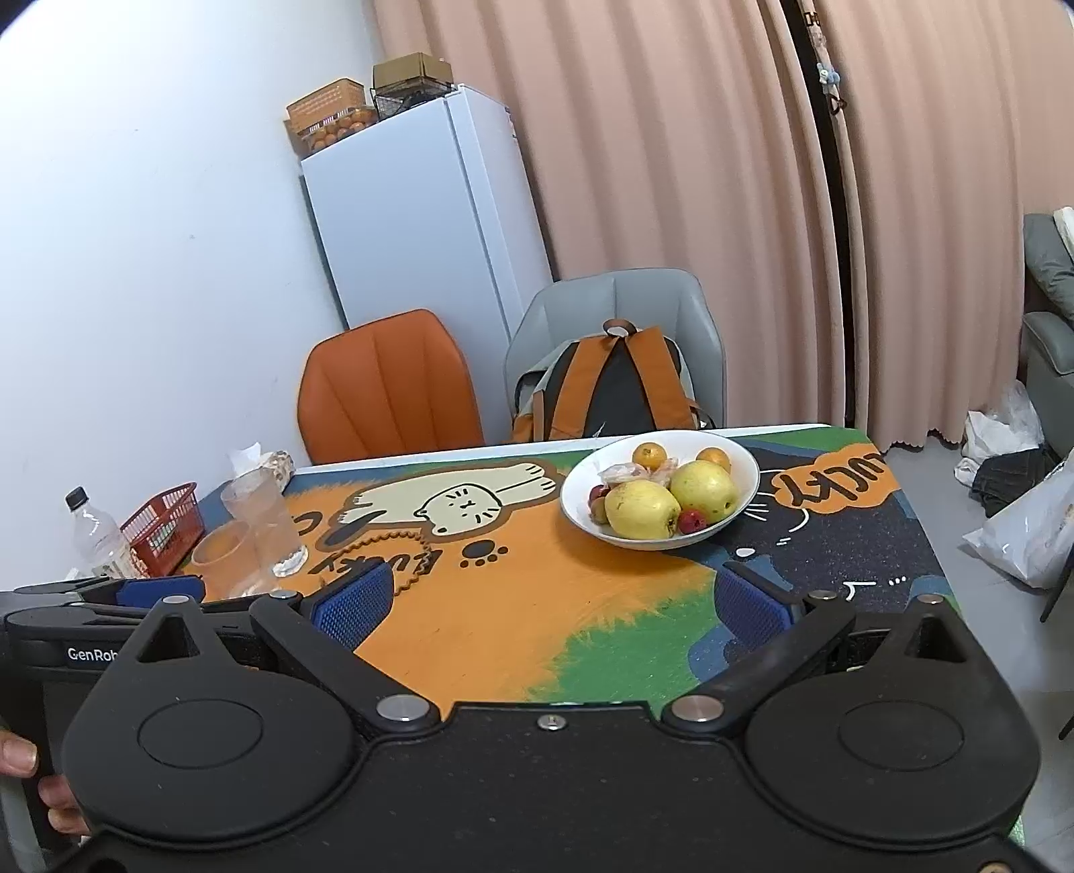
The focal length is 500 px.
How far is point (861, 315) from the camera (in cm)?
140.8
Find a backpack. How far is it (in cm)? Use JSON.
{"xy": [598, 386], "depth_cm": 92.6}
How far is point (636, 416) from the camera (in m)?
0.876
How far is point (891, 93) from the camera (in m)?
1.016
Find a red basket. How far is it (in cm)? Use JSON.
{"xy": [166, 528], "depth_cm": 61.6}
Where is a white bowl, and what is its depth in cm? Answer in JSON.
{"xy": [680, 444], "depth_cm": 56.9}
